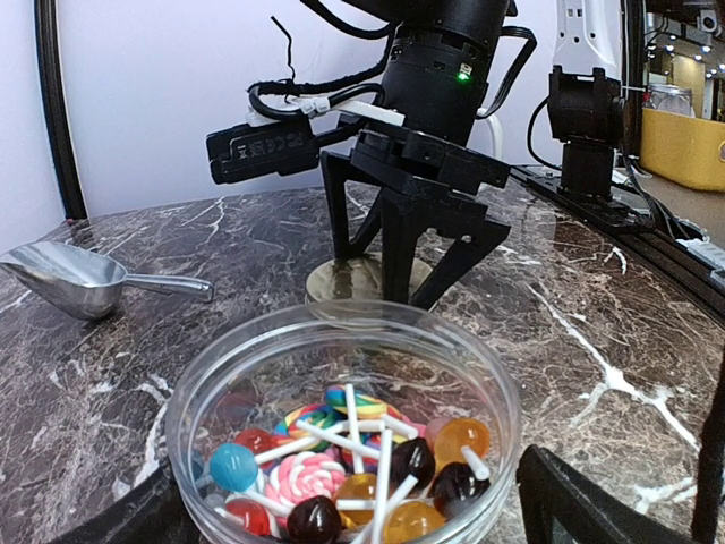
What is the distance between the camera and point (104,202)?
(a) 23.4 inches (b) 39.5 inches (c) 66.9 inches (d) 13.8 inches
Answer: (a)
Compute the norm of the vector from point (574,494) to point (381,520).
(a) 1.0 inches (b) 1.7 inches
Answer: (b)
How far would I have to move to get from point (181,285) to point (56,337) in a straight line?
(a) 4.2 inches (b) 2.4 inches (c) 13.3 inches (d) 7.5 inches
Answer: (a)
